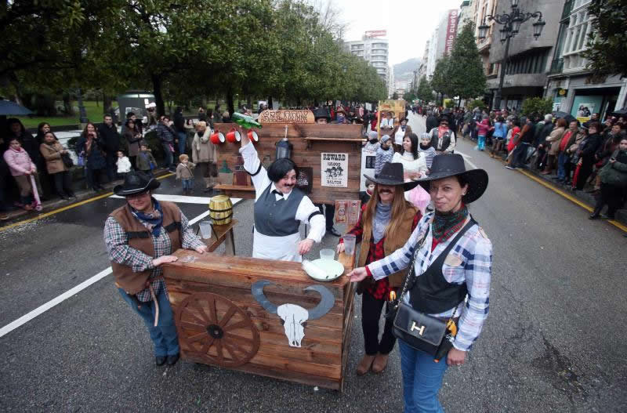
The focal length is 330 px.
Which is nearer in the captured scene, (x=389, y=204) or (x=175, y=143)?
(x=389, y=204)

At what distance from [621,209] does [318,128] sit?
787cm

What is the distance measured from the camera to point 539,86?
27.5m

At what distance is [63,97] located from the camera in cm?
3131

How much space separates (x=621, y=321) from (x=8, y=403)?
21.8 feet

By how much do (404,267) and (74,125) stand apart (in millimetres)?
28265

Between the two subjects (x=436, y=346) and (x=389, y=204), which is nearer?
(x=436, y=346)

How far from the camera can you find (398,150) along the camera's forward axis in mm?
8180

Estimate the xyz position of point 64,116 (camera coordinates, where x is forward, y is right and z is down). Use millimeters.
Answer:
(31453, -23849, -8638)

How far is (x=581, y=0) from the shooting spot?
69.3ft

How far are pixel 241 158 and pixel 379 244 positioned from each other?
87.0 inches

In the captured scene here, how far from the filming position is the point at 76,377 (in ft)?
10.5

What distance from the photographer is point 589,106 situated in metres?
20.6

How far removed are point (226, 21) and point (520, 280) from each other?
11.8 metres

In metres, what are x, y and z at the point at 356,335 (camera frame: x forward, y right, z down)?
(3.83, 0.50, 1.50)

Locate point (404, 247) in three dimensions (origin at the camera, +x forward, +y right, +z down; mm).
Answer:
(2529, 698, 314)

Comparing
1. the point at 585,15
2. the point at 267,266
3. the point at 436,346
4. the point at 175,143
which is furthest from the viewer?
the point at 585,15

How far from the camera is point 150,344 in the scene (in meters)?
3.63

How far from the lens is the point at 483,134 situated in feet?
58.9

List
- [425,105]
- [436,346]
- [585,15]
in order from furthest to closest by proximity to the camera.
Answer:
[425,105] → [585,15] → [436,346]

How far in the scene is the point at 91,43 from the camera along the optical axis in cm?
764

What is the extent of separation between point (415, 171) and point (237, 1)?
12.7m

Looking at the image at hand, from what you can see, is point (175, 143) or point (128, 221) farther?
point (175, 143)
